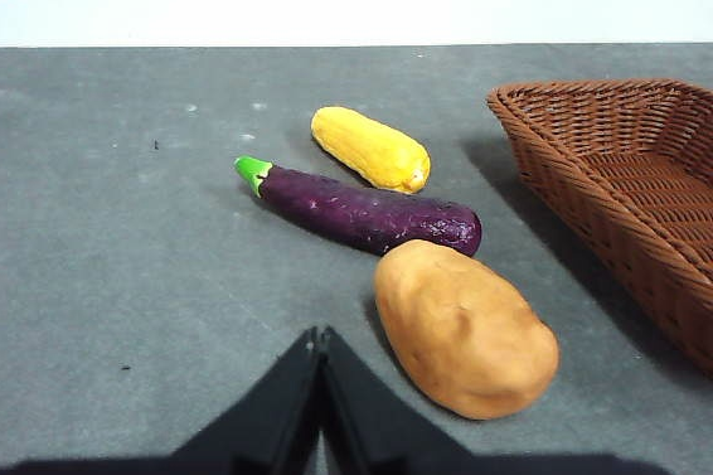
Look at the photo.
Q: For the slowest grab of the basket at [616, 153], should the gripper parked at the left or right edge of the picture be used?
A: left
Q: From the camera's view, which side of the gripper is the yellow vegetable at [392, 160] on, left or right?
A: right
